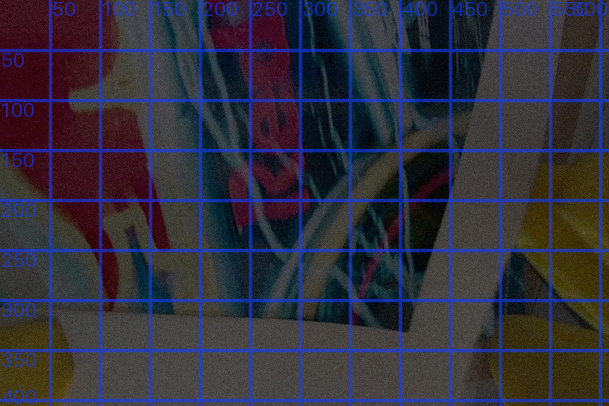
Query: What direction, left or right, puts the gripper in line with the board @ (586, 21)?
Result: right
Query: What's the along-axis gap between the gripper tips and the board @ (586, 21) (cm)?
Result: 13.7 cm
